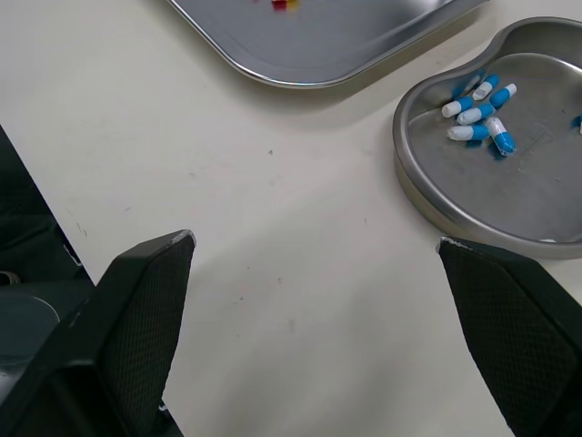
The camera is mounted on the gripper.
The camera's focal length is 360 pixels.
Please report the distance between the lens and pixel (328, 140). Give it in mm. From where the picture was taken, pixel (328, 140) is about 190 millimeters away.
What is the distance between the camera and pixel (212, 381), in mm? The estimated depth of pixel (212, 381) from the camera is 136 millimeters.
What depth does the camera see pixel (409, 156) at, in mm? The range from the camera to pixel (409, 156) is 162 millimeters.
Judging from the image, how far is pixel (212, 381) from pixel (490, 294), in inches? Measured in 3D, the distance from pixel (212, 381) to pixel (490, 294) is 4.1 inches.
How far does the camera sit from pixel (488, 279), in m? In camera coordinates, pixel (488, 279) has a depth of 0.077 meters.
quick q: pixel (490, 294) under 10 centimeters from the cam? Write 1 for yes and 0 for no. 1
